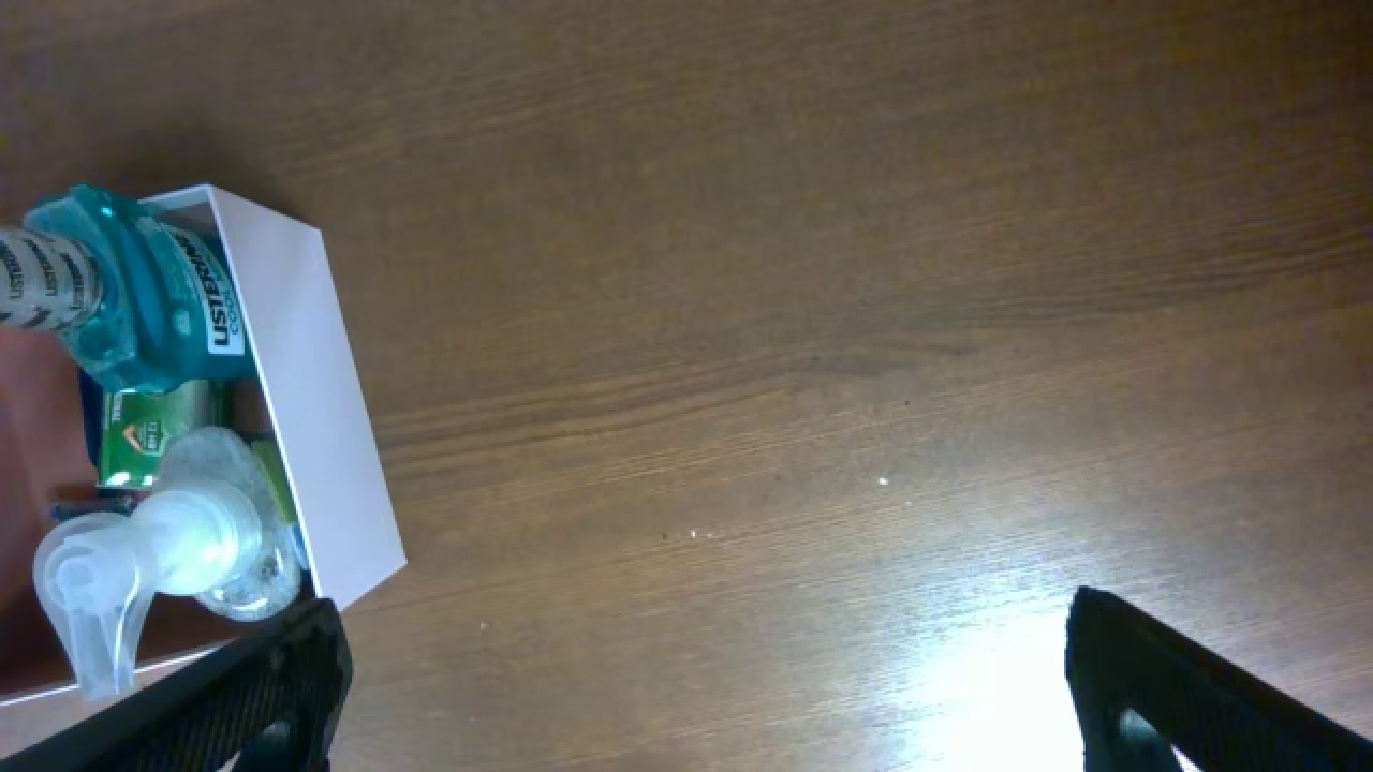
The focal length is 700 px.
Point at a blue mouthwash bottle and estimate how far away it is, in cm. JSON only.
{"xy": [116, 279], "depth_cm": 24.5}
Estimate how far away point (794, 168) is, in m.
0.383
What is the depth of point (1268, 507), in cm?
39.0
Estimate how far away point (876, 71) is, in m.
0.384
